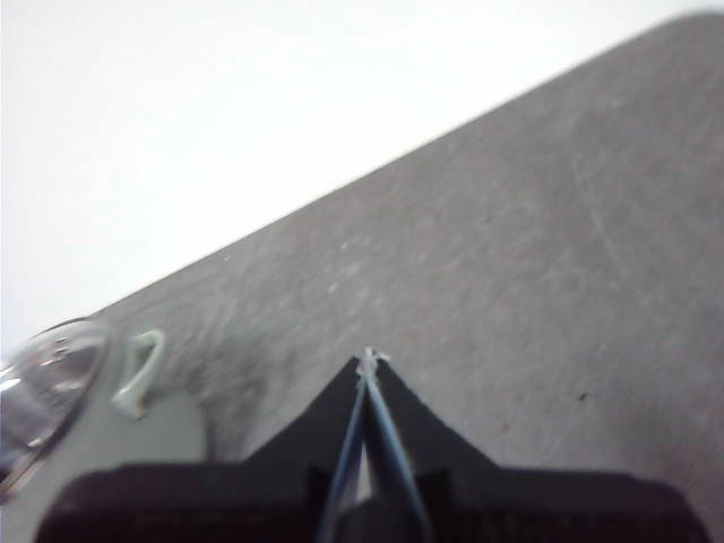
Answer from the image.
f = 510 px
Could you tell me how far apart pixel (231, 425) and pixel (13, 363) really are? Report lengths in cm. Just the number. -> 18.7
Under 50 centimetres from the camera, pixel (558, 399)? -> yes
Pixel (198, 20) from pixel (565, 88), distance? Report lengths in cm. Just the number. -> 48.3
From where this photo was taken, how far away is pixel (13, 363)? Report lengths in cm. Just the number. -> 42.7
Between pixel (558, 399) and pixel (404, 203), what's the distance? Report lengths in cm. Just the number. -> 37.0
How much distance separates the camera from pixel (231, 425)? Report lengths in cm. Just the number. -> 46.9
Along the viewing direction, how far away is pixel (198, 20)? Report lengths in cm. Just the number. -> 65.3
